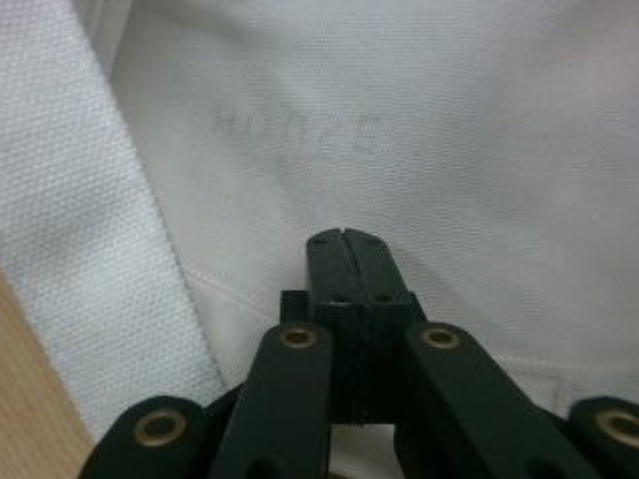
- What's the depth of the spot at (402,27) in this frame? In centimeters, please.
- The depth is 10.9 cm.
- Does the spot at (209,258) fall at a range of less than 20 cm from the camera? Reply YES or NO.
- YES
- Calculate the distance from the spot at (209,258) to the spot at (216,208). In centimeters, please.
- Roughly 1.5 cm.
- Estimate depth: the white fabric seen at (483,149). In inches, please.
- It's 4.1 in away.
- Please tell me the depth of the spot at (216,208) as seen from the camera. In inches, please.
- It's roughly 4.9 in from the lens.
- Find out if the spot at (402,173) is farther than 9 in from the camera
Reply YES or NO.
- NO
